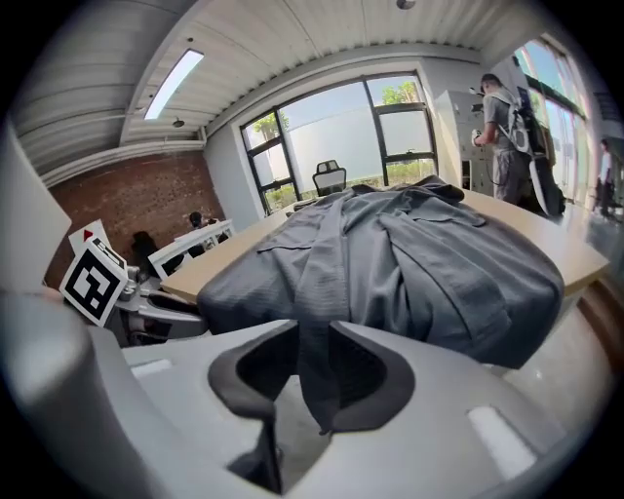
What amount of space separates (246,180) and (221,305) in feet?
10.72

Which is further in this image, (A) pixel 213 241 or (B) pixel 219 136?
(B) pixel 219 136

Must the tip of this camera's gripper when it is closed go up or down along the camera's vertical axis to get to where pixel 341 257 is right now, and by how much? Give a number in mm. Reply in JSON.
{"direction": "up", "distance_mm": 43}

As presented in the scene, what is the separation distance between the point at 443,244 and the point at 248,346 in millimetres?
216

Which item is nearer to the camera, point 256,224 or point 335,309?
point 335,309

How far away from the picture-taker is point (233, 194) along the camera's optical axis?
9.863 feet

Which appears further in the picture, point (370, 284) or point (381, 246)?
point (381, 246)

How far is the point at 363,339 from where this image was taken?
0.07 meters

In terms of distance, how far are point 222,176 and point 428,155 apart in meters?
4.14

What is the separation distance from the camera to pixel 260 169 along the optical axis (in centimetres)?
287.0

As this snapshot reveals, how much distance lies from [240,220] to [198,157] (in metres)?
1.89

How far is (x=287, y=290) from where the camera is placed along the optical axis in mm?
161

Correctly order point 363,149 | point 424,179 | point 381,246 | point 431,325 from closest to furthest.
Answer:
point 431,325, point 381,246, point 424,179, point 363,149

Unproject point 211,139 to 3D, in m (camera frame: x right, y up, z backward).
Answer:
(-2.348, 2.527, -2.490)

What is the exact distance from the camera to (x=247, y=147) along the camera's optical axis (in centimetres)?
265.6

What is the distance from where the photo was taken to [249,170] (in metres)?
2.79

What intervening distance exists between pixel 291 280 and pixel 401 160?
9.272ft

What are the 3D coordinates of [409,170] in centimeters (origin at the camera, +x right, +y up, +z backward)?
(164.3, 136.8, -207.5)

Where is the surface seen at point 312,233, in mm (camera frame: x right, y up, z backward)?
(-2, 35, -314)

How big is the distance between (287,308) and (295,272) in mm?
54

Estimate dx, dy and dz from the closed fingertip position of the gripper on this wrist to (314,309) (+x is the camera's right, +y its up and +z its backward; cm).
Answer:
(0.8, -0.2, -2.2)

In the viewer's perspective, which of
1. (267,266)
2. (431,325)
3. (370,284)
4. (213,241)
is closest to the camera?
(431,325)

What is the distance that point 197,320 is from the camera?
155 mm

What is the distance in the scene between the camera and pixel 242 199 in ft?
9.85

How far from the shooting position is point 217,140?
2.47 metres

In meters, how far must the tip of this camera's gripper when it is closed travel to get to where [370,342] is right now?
0.05

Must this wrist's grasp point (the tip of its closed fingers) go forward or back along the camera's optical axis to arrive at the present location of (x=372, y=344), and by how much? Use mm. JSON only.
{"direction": "back", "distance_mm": 40}
